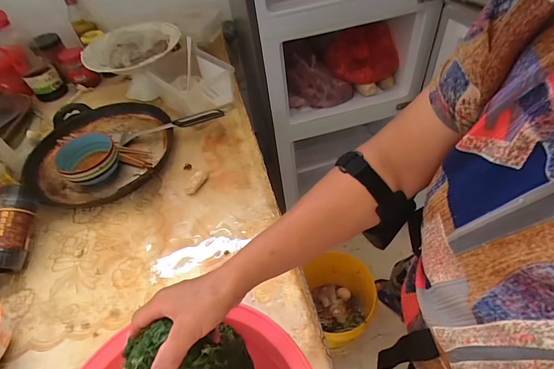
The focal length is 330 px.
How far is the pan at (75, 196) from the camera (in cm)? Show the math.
Edges: (28, 156), (170, 156)
Actual span ~ 35.3 cm
Apparent span = 170 - 28 = 142 px
Depth = focal length * actual span / apparent span = 330 * 35.3 / 142 = 82.0 cm
